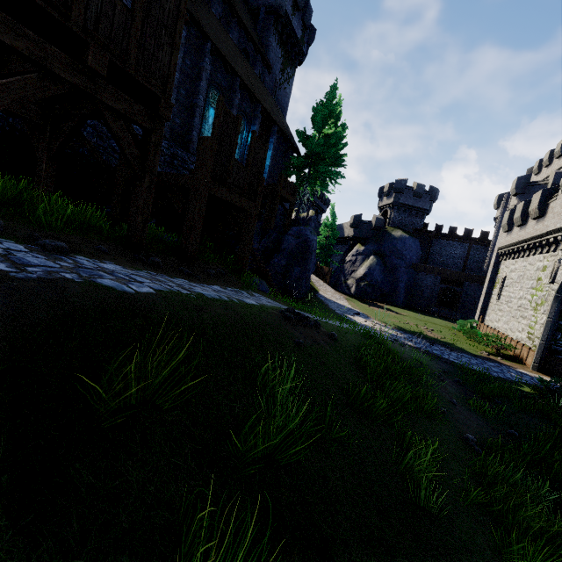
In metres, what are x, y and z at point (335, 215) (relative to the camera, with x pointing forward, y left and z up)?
(39.69, -7.63, 9.24)

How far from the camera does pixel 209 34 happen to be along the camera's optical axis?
15125mm

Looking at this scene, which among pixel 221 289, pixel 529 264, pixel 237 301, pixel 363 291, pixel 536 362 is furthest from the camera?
pixel 363 291

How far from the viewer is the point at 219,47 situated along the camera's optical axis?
16.0 meters

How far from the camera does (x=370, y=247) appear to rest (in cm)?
3953

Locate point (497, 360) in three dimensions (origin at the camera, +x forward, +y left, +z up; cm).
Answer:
(1688, -1300, -477)

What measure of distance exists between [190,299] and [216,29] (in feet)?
66.0

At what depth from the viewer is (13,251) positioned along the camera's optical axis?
9.87ft

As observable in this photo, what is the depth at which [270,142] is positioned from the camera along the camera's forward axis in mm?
23609

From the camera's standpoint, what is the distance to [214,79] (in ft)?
54.5

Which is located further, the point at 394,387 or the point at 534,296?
the point at 534,296

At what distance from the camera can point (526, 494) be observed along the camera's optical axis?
4.72m

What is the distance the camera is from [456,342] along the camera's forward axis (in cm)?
1945

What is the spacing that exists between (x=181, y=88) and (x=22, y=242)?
14.8 m

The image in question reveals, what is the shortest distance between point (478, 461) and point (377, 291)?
104 feet

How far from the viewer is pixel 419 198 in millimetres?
40875

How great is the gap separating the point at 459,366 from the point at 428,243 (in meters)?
33.8

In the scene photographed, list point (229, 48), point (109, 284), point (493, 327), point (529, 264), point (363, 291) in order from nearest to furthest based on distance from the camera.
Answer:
1. point (109, 284)
2. point (229, 48)
3. point (529, 264)
4. point (493, 327)
5. point (363, 291)

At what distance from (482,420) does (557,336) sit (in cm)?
1262

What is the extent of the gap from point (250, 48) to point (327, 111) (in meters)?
8.09

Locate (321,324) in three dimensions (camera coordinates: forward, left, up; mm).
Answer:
(7727, -1123, -1195)

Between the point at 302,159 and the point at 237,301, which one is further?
the point at 302,159
